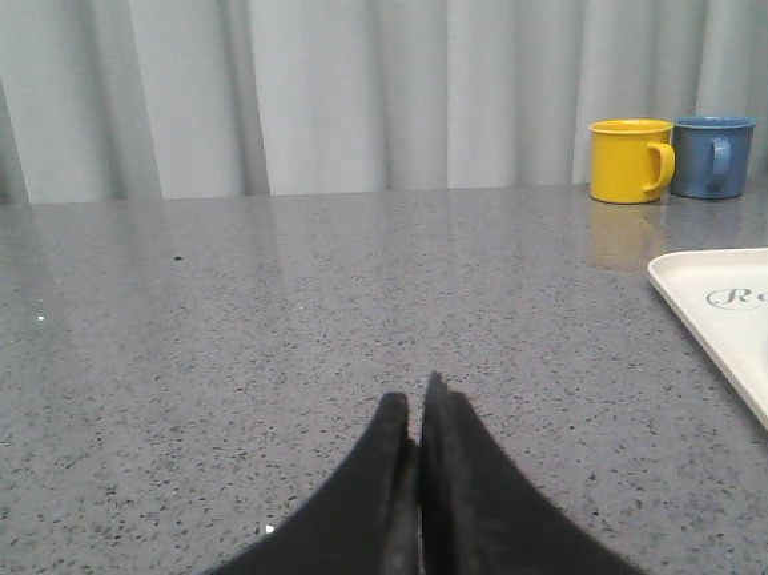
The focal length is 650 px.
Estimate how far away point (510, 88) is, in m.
0.68
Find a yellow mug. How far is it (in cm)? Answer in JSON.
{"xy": [631, 149], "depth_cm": 59.0}
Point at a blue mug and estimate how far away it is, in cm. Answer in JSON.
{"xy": [711, 145], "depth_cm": 58.8}
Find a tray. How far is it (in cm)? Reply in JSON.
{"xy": [728, 293], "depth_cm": 39.7}
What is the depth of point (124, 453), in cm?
27.9
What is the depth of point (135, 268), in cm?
51.8
